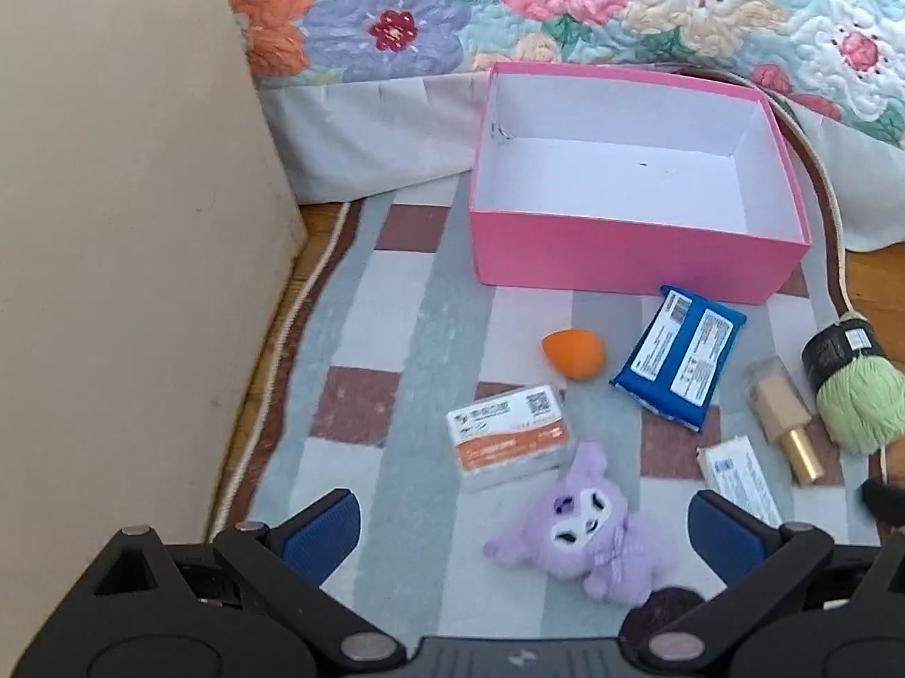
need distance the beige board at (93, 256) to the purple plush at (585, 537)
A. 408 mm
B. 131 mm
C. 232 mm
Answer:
A
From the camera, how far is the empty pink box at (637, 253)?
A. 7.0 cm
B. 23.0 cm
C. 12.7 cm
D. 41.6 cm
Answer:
D
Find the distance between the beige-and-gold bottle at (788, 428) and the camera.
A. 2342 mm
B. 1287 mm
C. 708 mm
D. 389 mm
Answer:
D
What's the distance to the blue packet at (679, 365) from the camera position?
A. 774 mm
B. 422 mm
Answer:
B
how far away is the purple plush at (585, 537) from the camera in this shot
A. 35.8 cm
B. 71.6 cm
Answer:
A
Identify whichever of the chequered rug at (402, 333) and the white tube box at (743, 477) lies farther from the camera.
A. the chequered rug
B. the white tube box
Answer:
A
